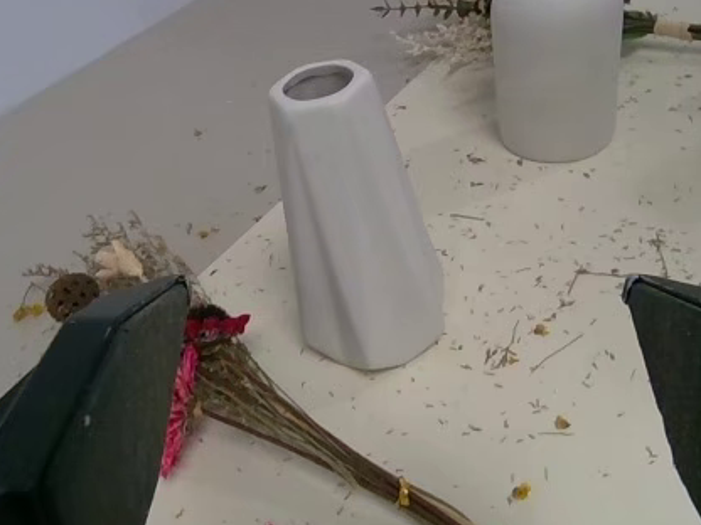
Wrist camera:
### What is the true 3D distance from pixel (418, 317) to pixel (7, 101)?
Looks like 55.0cm.

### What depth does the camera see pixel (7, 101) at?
Close to 66.2cm.

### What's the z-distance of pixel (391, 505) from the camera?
27.8cm.

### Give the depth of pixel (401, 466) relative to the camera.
Around 29.0cm.

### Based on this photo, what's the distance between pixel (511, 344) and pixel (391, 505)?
About 10.0cm apart.

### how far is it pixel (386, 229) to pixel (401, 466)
About 10.4cm.

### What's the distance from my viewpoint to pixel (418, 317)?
I'd estimate 31.5cm.

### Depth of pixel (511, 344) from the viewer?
The depth is 32.7cm.

